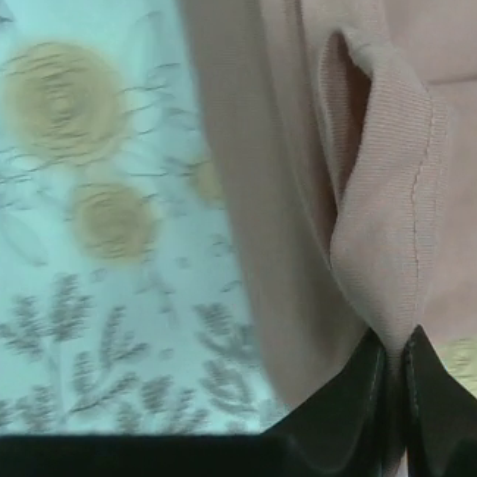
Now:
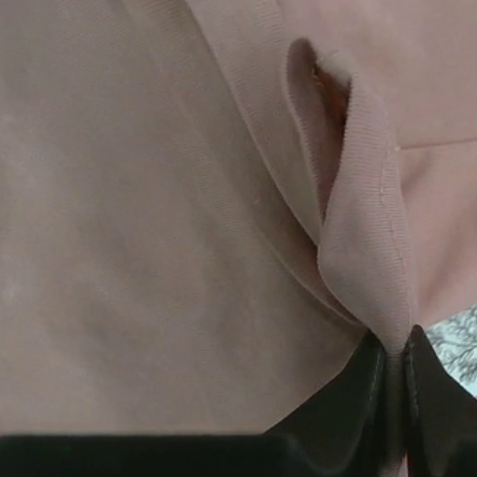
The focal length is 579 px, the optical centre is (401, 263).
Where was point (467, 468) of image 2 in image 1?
on the gripper
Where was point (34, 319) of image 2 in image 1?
out of view
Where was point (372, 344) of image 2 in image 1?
on the gripper
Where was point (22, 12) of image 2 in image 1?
out of view
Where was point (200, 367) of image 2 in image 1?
out of view
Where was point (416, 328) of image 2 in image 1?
on the gripper
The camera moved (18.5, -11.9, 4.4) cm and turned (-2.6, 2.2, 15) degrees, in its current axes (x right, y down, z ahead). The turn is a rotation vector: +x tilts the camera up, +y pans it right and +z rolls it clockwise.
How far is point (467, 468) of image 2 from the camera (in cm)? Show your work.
Match in image 1: it moves with the camera, so can't triangulate
Depth by eye ≈ 3.5 cm
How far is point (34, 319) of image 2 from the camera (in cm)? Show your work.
Match in image 1: out of view, so can't triangulate
Depth by eye ≈ 17.6 cm
